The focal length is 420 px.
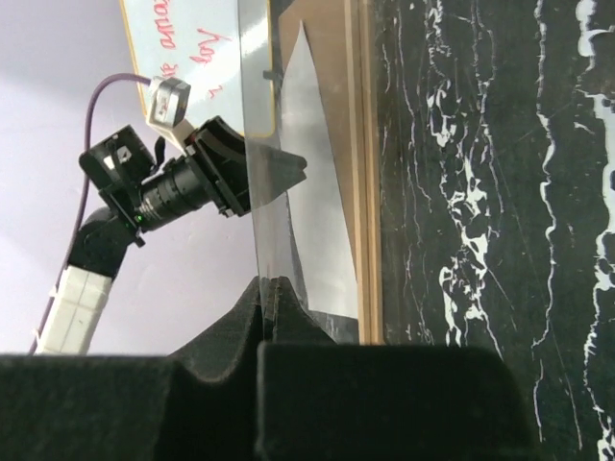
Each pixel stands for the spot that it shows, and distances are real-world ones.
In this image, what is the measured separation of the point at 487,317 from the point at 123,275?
30.31 inches

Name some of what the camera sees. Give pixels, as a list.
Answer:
- clear pane (267, 230)

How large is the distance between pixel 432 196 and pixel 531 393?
0.495 ft

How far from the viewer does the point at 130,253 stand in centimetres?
85.8

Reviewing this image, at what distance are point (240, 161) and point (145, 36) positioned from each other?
1.493 ft

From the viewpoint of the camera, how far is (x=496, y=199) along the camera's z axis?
26.1 cm

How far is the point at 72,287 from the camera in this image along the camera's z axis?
468 millimetres

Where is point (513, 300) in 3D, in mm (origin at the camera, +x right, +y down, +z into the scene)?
(127, 43, 260)

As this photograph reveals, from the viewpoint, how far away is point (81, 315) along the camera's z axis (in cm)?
48.0

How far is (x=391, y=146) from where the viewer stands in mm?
382

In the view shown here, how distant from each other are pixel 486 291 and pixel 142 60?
734 millimetres

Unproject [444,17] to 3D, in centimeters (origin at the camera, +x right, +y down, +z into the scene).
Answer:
(9.1, -14.2, 28.2)

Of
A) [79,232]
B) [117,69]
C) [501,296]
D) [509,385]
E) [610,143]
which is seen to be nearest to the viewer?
[509,385]

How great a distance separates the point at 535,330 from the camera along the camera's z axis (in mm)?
247

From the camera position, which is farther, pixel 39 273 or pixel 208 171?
pixel 39 273

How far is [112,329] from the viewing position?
34.37 inches

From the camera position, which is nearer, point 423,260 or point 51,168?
point 423,260

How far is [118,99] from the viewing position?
813 mm
